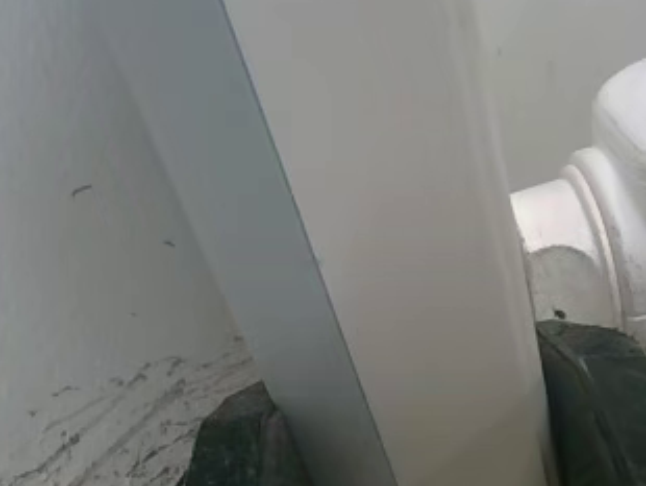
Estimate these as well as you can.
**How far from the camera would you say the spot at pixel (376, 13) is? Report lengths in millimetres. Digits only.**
71

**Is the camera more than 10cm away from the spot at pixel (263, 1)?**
No

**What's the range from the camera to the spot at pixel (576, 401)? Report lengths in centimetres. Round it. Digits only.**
7

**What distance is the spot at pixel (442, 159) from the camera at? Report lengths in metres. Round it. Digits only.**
0.07

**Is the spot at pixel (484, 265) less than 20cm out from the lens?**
Yes

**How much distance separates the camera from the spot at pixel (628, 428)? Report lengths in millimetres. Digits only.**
67

